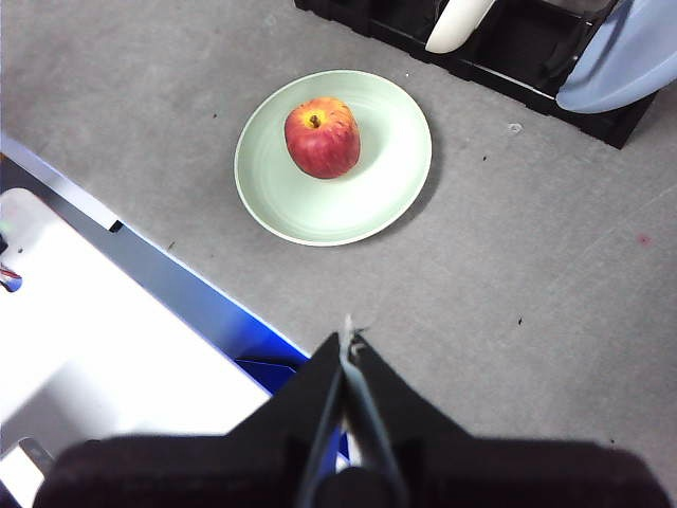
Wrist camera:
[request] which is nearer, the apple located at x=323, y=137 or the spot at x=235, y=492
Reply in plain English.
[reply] Comparing how far the apple located at x=323, y=137 and the spot at x=235, y=492 are from the camera, the nearer is the spot at x=235, y=492.
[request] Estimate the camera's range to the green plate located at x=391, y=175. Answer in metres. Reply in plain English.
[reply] The green plate located at x=391, y=175 appears at a camera distance of 0.475m.
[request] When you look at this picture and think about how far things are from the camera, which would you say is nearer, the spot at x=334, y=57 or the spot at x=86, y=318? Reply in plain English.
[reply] Of the two, the spot at x=334, y=57 and the spot at x=86, y=318, the one nearest the camera is the spot at x=86, y=318.
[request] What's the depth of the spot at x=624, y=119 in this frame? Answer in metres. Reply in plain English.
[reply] The spot at x=624, y=119 is at a depth of 0.430m.
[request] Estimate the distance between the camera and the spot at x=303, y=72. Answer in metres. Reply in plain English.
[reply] The spot at x=303, y=72 appears at a camera distance of 0.544m.
